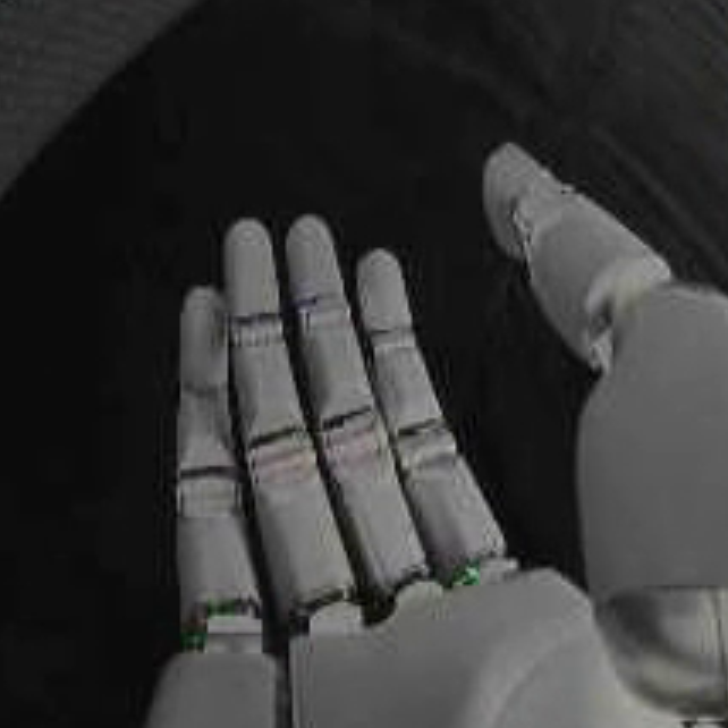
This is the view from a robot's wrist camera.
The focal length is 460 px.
1. If I'm looking through this camera, how far away is the spot at column 675, row 25?
Options: 104 cm | 218 cm
104 cm
2. If I'm looking through this camera, how far away is the spot at column 688, row 45?
Options: 74 cm | 104 cm
104 cm
3. If I'm looking through this camera, how far away is the spot at column 705, row 45?
Options: 230 cm | 157 cm | 336 cm | 107 cm
107 cm
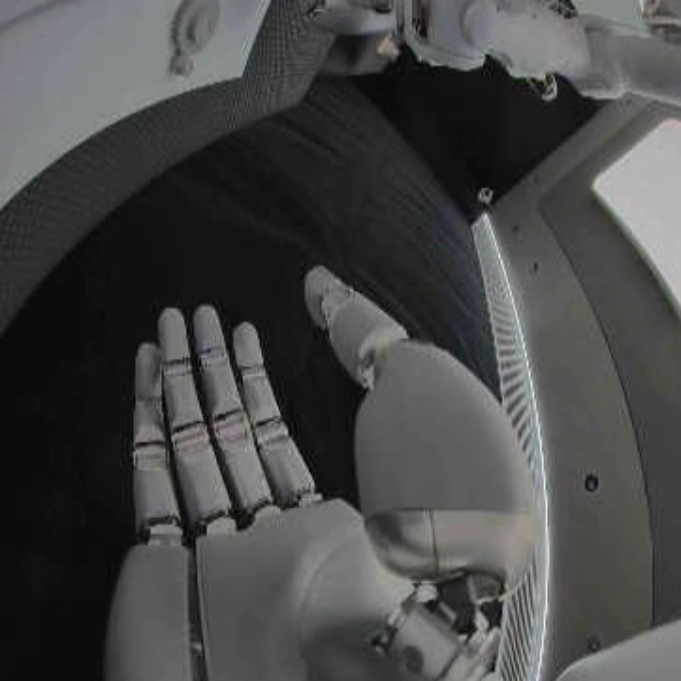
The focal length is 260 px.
4. If I'm looking through this camera, how far away is the spot at column 268, row 296?
Options: 112 cm | 72 cm
72 cm
5. If I'm looking through this camera, how far away is the spot at column 286, row 168?
Options: 28 cm | 52 cm | 15 cm | 96 cm
96 cm
6. If I'm looking through this camera, how far away is the spot at column 510, row 373?
Options: 71 cm | 148 cm | 214 cm | 103 cm
148 cm
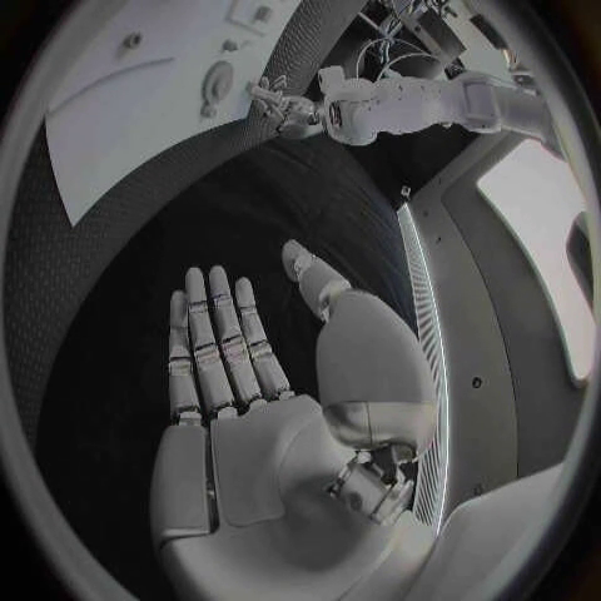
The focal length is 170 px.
7. If I'm looking through this camera, how far away is the spot at column 380, row 258?
Options: 137 cm | 215 cm
137 cm
8. If I'm looking through this camera, how far away is the spot at column 311, row 199?
Options: 25 cm | 221 cm | 107 cm | 52 cm
107 cm
9. If I'm looking through this camera, how far away is the spot at column 416, row 241?
Options: 283 cm | 186 cm | 122 cm
186 cm
